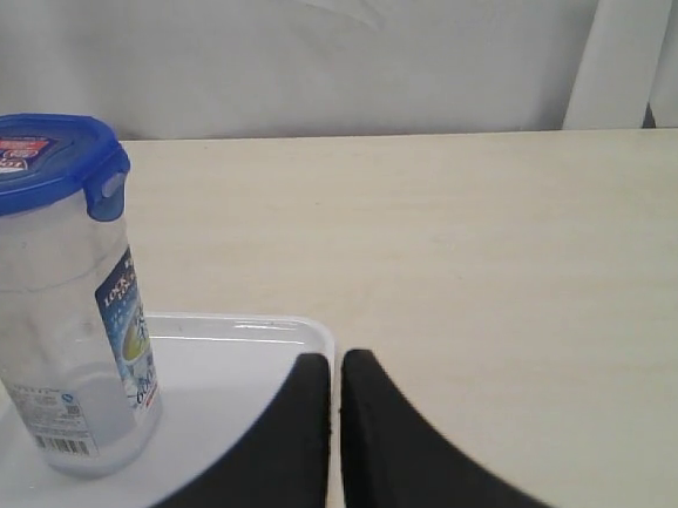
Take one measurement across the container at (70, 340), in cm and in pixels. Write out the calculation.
Real size ~ 17.9 cm
Edges: (22, 114), (67, 470)
Apparent size = sqrt((67 - 22)**2 + (470 - 114)**2) = 359 px
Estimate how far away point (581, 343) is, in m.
0.394
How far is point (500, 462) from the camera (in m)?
0.316
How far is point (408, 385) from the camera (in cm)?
36.4
